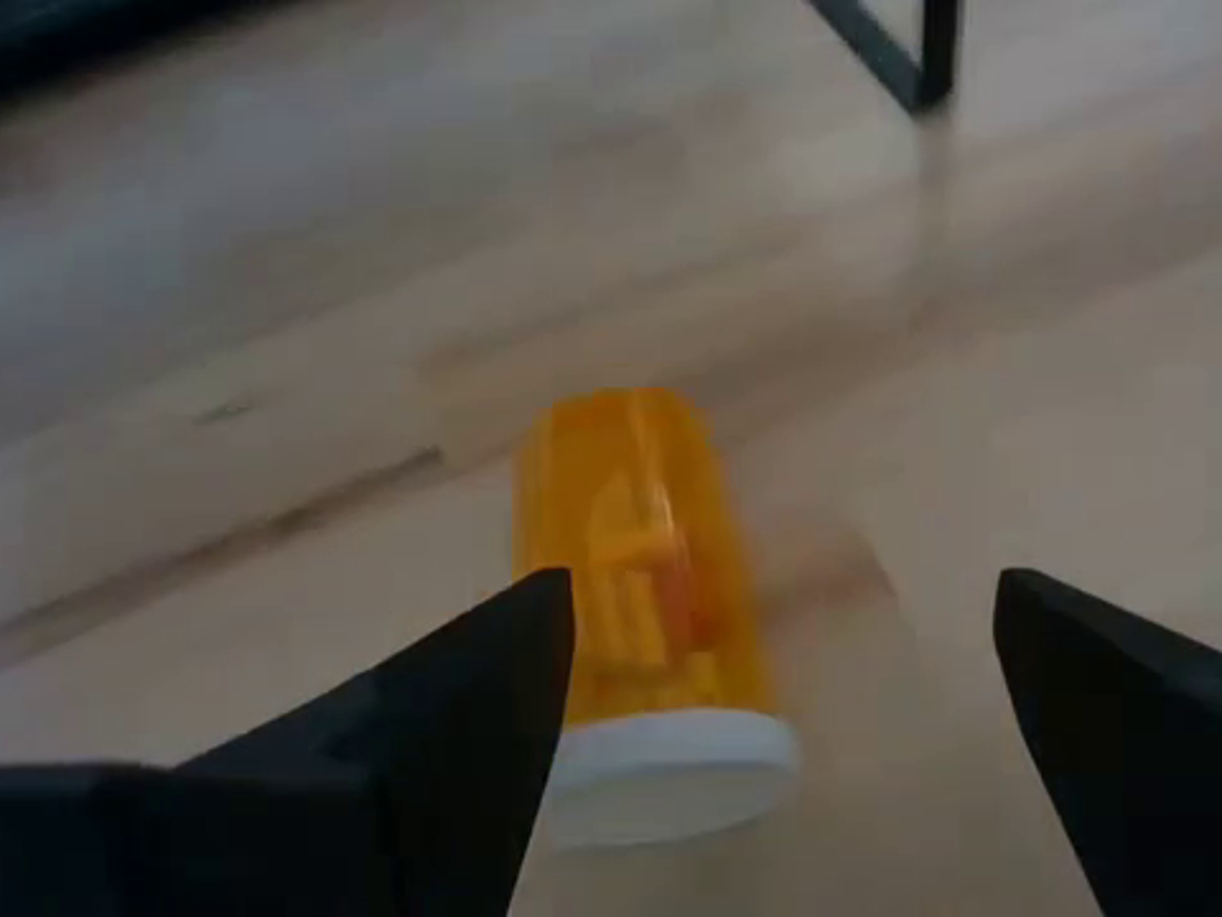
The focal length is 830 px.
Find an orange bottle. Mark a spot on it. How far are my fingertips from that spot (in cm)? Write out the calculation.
Where the fingertips would meet: at (797, 610), depth ≈ 11.0 cm
Orange bottle: at (642, 612), depth ≈ 12.9 cm
Ahead = object depth − fingertip depth = 12.9 − 11.0 = 1.9 cm
Right of the fingertips ≈ -2.2 cm
Down from the fingertips ≈ 0.4 cm
Total distance = √(ahead² + right² + down²) = √(1.9² + (-2.2)² + 0.4²) = 2.9 cm
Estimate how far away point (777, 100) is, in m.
0.222
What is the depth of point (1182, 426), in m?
0.159
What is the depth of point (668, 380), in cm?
18.4
